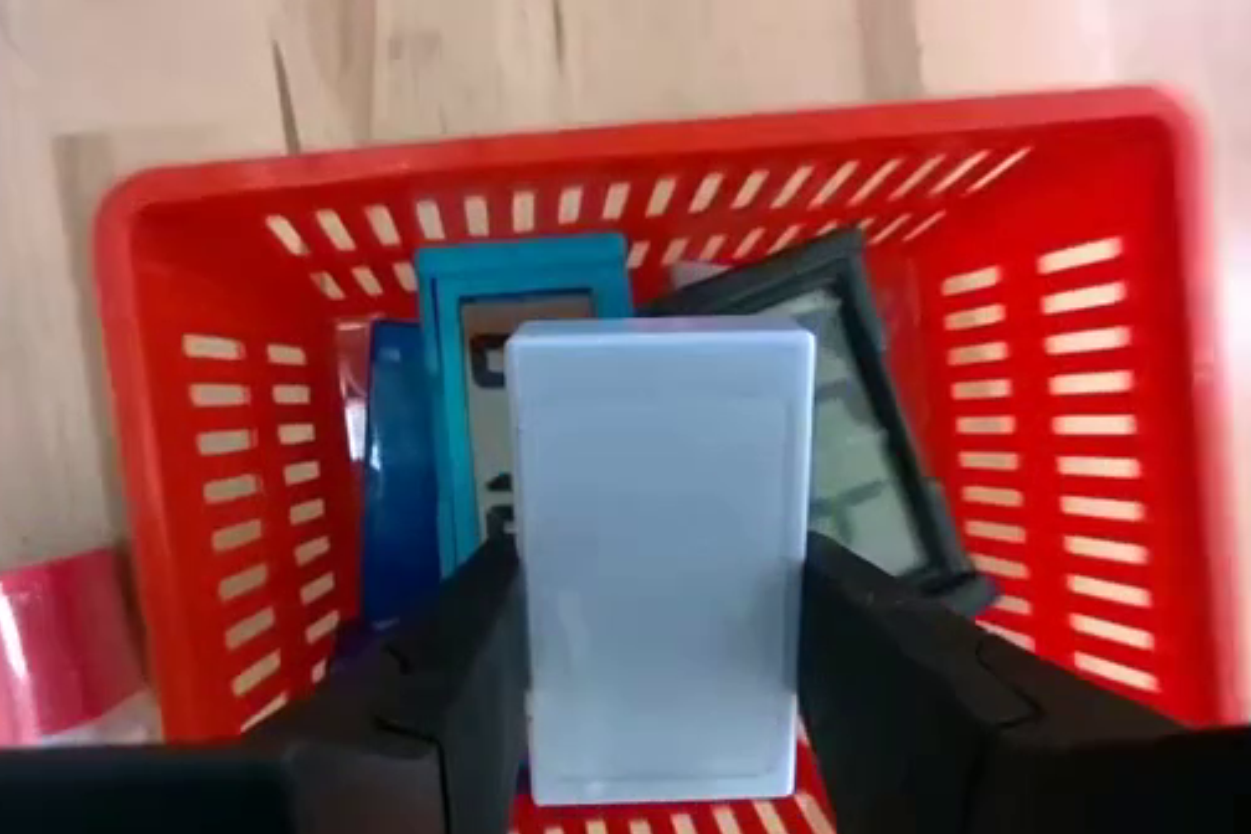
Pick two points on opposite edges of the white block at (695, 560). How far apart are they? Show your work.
Physical size ~ 3.3 cm
Endpoints: (524, 560), (800, 560)
Size in pixels = 800 - 524 = 276 px
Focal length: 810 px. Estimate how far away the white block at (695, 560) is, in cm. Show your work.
Distance = focal length * physical size / size in pixels = 810 * 3.3 / 276 = 9.7 cm
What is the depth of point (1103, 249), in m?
0.126
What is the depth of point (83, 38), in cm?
15.4
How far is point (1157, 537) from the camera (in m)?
0.125
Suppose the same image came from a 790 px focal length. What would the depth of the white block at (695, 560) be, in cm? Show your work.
Distance = focal length * physical size / size in pixels = 790 * 3.3 / 276 = 9.4 cm
